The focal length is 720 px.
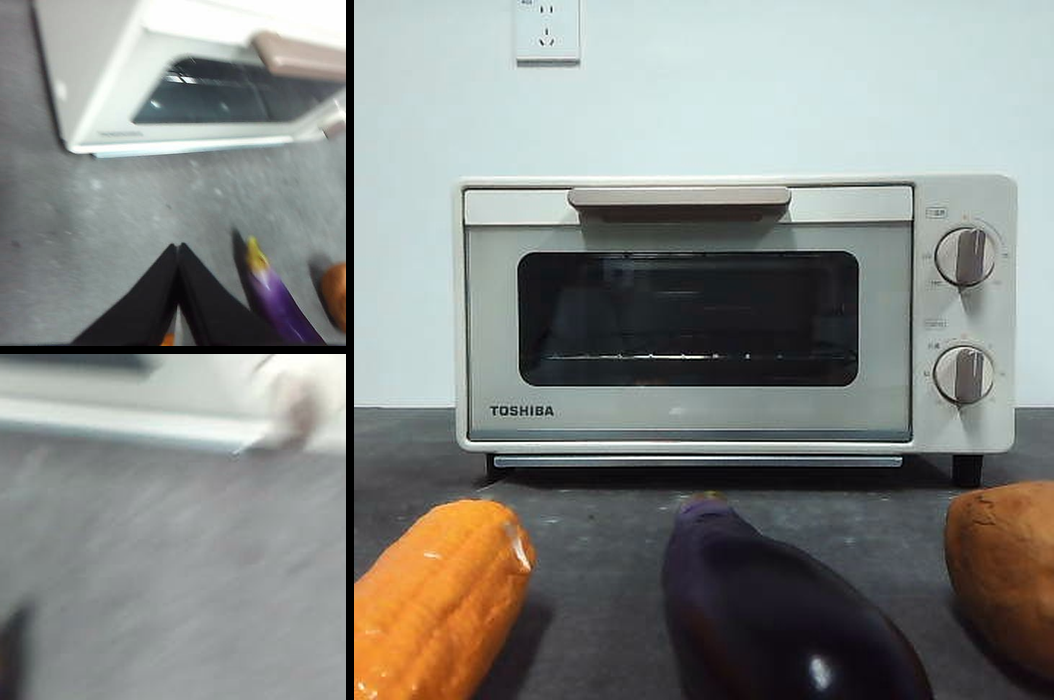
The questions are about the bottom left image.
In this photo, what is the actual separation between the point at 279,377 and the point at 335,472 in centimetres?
8.3

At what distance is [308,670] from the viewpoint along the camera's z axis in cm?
30.8

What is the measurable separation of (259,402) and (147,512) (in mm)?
97

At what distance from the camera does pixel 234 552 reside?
34.6 centimetres

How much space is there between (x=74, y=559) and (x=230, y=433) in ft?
0.35

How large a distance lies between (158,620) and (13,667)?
0.08 metres

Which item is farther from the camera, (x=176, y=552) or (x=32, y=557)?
(x=32, y=557)

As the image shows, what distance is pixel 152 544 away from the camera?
36.6 centimetres

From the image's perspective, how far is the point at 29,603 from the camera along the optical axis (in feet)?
1.25

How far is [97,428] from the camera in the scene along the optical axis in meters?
0.38

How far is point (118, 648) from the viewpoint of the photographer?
350 millimetres

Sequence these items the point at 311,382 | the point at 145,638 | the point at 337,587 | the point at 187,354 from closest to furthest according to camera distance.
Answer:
the point at 311,382 → the point at 187,354 → the point at 337,587 → the point at 145,638

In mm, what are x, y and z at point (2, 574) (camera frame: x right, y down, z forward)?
(-92, 26, 396)

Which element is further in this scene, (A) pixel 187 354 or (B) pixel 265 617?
(B) pixel 265 617

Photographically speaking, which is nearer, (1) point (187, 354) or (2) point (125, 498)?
(1) point (187, 354)

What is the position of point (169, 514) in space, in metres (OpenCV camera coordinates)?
(-0.002, -0.006, 0.369)

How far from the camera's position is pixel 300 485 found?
34.7 centimetres

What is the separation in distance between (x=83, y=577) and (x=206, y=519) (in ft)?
0.23

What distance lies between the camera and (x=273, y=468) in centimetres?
35.6

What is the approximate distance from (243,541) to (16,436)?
16.2cm

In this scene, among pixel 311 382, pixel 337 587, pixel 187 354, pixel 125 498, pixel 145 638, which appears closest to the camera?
pixel 311 382

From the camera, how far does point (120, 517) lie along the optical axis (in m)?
0.38

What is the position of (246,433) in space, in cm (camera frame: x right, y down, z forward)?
(3.4, -4.3, 33.3)
